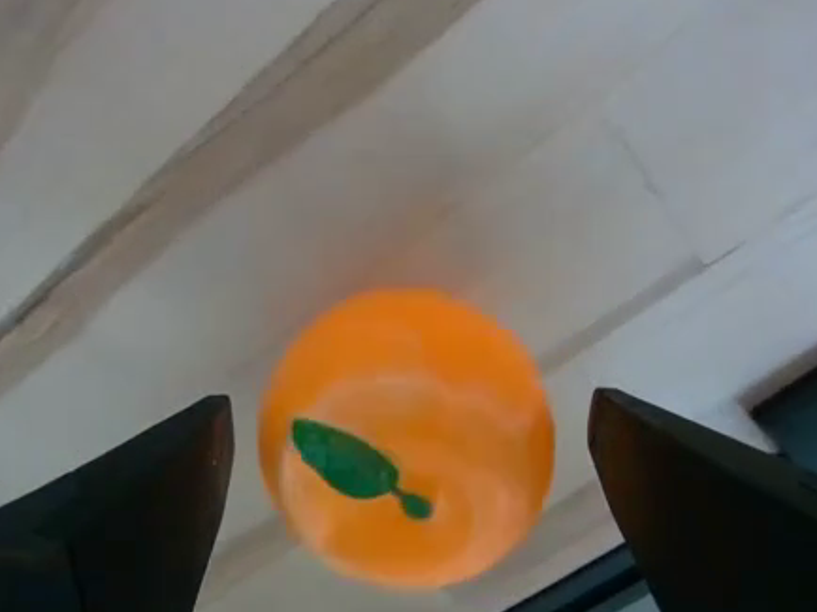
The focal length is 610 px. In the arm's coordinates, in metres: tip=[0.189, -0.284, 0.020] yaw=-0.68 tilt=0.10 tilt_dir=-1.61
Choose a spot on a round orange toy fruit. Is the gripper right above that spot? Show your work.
Round orange toy fruit: pixel (407, 432)
Spot straight below the gripper: (408, 420)
Error right in the picture ≈ -0.002 m
Error up in the picture ≈ 0.011 m
Picture right, in the arm's axes = (cos(yaw), sin(yaw)) = (cos(-0.68), sin(-0.68)) = (0.778, -0.629)
Picture up, in the arm's axes = (-sin(yaw), cos(yaw)) = (0.629, 0.778)
Move = error right * picture right + error up * picture up = -0.002 * (0.778, -0.629) + 0.011 * (0.629, 0.778) = (0.005, 0.010) m
Goal = tip + move = (0.189, -0.284) + (0.005, 0.010) = (0.194, -0.274) m
Distance to move = sqrt(0.005^2 + 0.010^2) = 0.011 m
Lined up (within 0.02 m)? 0.011 < 0.02, so yes
